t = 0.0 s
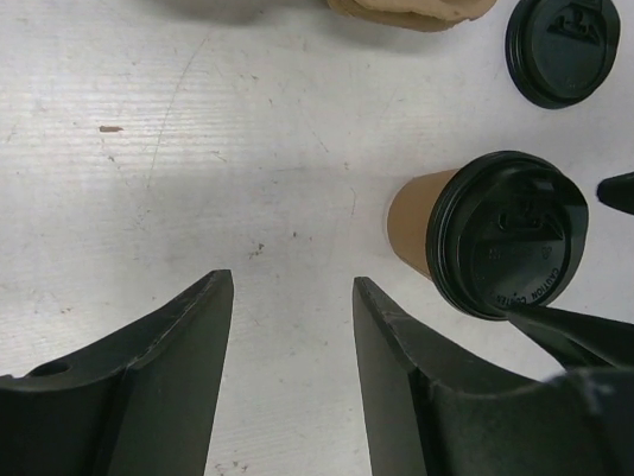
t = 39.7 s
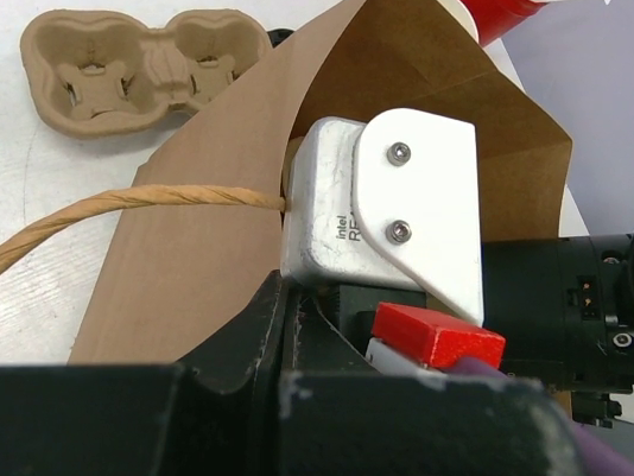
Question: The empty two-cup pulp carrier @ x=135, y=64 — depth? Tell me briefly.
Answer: 403 millimetres.

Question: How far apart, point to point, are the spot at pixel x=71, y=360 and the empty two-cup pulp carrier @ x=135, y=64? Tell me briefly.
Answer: That's roughly 254 millimetres.

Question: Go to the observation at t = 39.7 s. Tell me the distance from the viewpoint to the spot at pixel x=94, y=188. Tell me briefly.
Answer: Estimated at 401 millimetres.

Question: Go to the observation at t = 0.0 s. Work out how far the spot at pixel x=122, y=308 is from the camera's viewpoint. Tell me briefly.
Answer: The depth is 281 millimetres.

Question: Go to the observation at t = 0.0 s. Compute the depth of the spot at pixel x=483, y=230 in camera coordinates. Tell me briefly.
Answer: Approximately 228 millimetres.

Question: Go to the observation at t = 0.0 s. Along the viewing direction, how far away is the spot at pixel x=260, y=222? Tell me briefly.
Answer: 299 millimetres.

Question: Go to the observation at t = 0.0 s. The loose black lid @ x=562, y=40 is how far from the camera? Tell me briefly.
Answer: Roughly 330 millimetres.

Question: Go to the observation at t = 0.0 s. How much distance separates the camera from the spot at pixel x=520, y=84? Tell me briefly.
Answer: It's about 338 millimetres away.

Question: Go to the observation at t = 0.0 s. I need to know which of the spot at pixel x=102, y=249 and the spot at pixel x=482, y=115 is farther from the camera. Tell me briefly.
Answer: Looks like the spot at pixel x=482, y=115.

